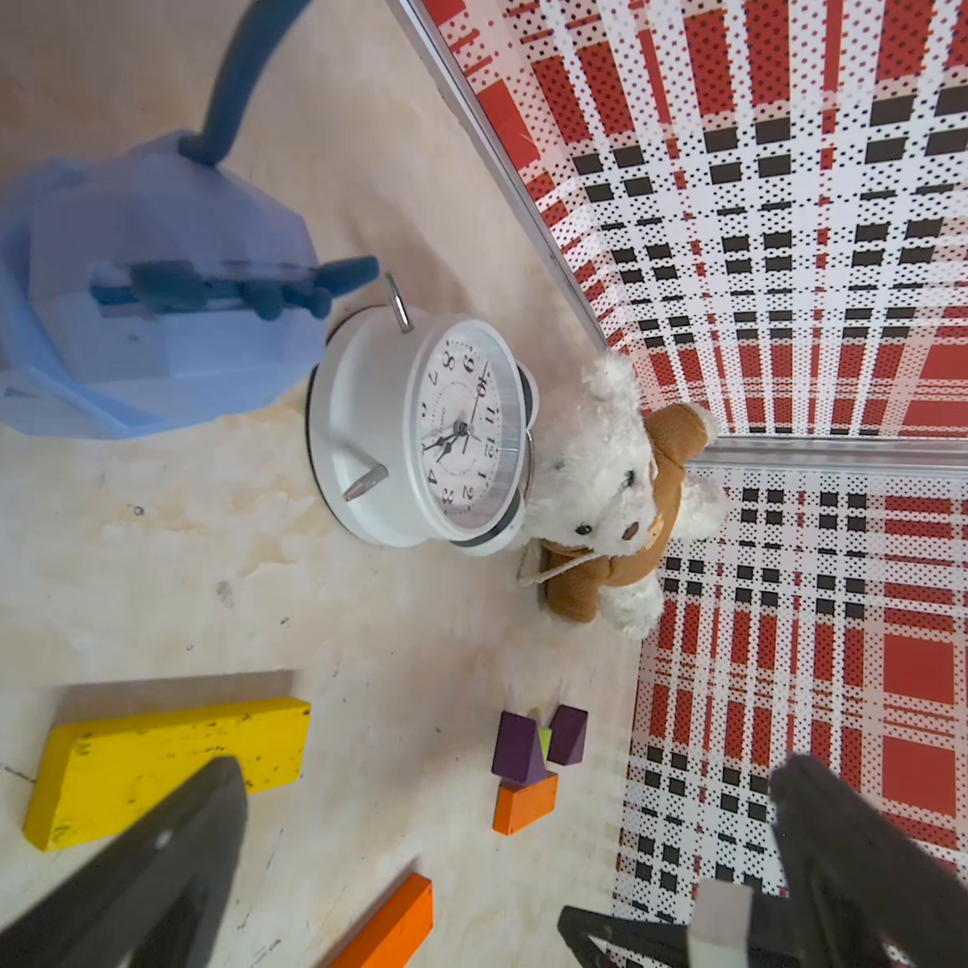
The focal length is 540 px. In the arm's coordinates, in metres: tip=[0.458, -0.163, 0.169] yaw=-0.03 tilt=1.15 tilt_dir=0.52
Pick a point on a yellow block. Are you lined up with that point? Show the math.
Yellow block: at (114, 764)
Going straight down, the gripper lands at: (66, 666)
Offset right in the picture ≈ 0.008 m
Offset up in the picture ≈ -0.028 m
Picture right, in the arm's axes = (cos(yaw), sin(yaw)) = (cos(-0.03), sin(-0.03)) = (1.000, -0.030)
Picture up, in the arm's axes = (-sin(yaw), cos(yaw)) = (0.030, 1.000)
Move = offset right × picture right + offset up × picture up = 0.008 × (1.000, -0.030) + (-0.028) × (0.030, 1.000) = (0.007, -0.028) m
New position = tip + move = (0.458, -0.163) + (0.007, -0.028) = (0.465, -0.191) m
Distance to move = √(0.007² + (-0.028)²) = 0.029 m
Lined up (within 0.02 m)? 0.029 ≥ 0.02, so no
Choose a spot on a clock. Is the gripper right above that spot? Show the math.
Clock: at (421, 398)
Going straight down, the gripper lands at: (66, 666)
Offset right in the picture ≈ 0.095 m
Offset up in the picture ≈ 0.086 m
Picture right, in the arm's axes = (cos(yaw), sin(yaw)) = (cos(-0.03), sin(-0.03)) = (1.000, -0.030)
Picture up, in the arm's axes = (-sin(yaw), cos(yaw)) = (0.030, 1.000)
Move = offset right × picture right + offset up × picture up = 0.095 × (1.000, -0.030) + 0.086 × (0.030, 1.000) = (0.098, 0.083) m
New position = tip + move = (0.458, -0.163) + (0.098, 0.083) = (0.556, -0.080) m
Distance to move = √(0.098² + 0.083²) = 0.128 m
Lined up (within 0.02 m)? 0.128 ≥ 0.02, so no
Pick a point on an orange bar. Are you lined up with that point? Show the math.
Orange bar: at (523, 804)
Going straight down, the gripper lands at: (66, 666)
Offset right in the picture ≈ 0.299 m
Offset up in the picture ≈ -0.175 m
Picture right, in the arm's axes = (cos(yaw), sin(yaw)) = (cos(-0.03), sin(-0.03)) = (1.000, -0.030)
Picture up, in the arm's axes = (-sin(yaw), cos(yaw)) = (0.030, 1.000)
Move = offset right × picture right + offset up × picture up = 0.299 × (1.000, -0.030) + (-0.175) × (0.030, 1.000) = (0.294, -0.184) m
New position = tip + move = (0.458, -0.163) + (0.294, -0.184) = (0.752, -0.347) m
Distance to move = √(0.294² + (-0.184)²) = 0.347 m
Lined up (within 0.02 m)? 0.347 ≥ 0.02, so no
